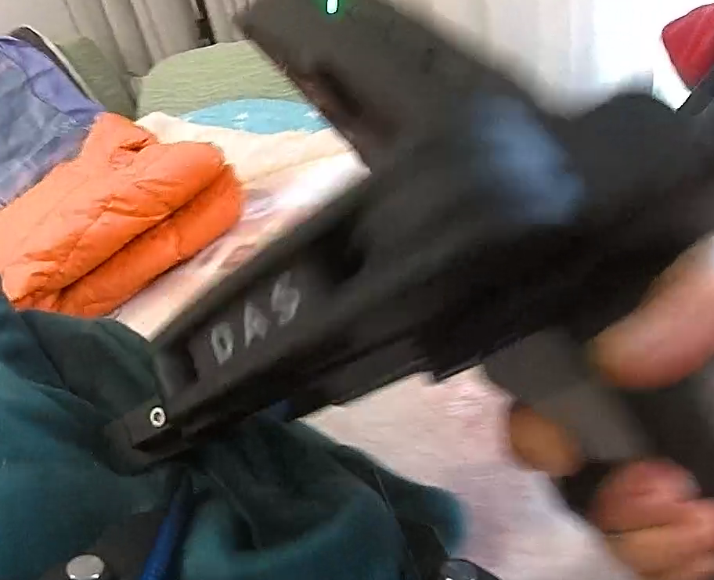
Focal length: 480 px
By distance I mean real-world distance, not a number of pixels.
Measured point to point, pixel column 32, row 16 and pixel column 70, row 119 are 573 millimetres apart.
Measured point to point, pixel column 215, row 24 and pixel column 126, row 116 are 354 millimetres apart.
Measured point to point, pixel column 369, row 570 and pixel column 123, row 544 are 51 millimetres apart.
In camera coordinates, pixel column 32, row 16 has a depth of 1070 millimetres.
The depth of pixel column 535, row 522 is 178 millimetres.
